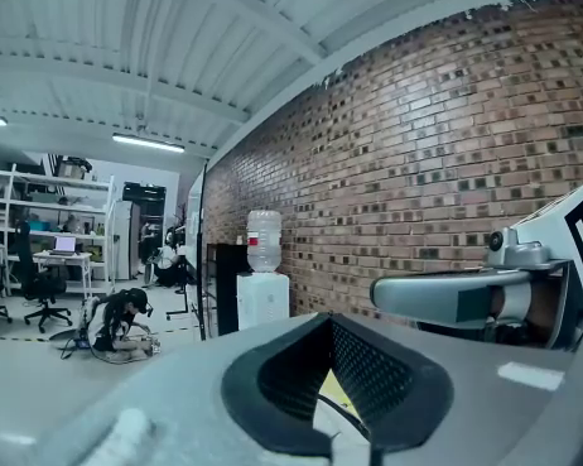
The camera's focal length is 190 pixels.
The surface at [226, 85] or the surface at [371, 225]: which one is farther away from the camera?

The surface at [226, 85] is more distant.

Distance to the surface at [169, 201] exceeds distance to the surface at [290, 243] by how much?

It's 8.6 feet farther away.

Does the surface at [365, 149] lie farther from the camera than the surface at [168, 90]?

nope

distance from camera to the surface at [380, 226]?

Roughly 3.1 feet.

what is distance between the surface at [290, 243] and the surface at [169, 201]

The distance is about 13.0 feet.

